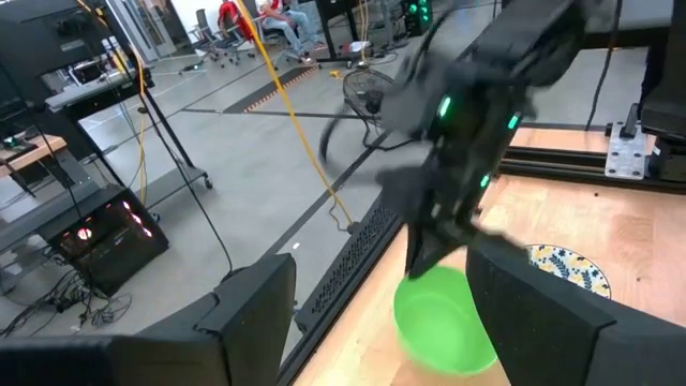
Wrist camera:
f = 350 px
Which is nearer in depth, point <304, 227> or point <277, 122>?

Of point <304, 227> and point <277, 122>, nearest the camera position is point <304, 227>.

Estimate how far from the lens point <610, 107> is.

The estimated depth of point <610, 107> from the camera is 2.22m.

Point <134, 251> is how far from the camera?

The range from the camera to point <134, 251> is 2.22m.

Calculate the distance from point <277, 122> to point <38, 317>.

Measured point to point, point <277, 122> and point <38, 317> are 2.42m apart.

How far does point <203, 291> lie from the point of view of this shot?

From the viewpoint of this photo, point <203, 291> is 1.94m away.

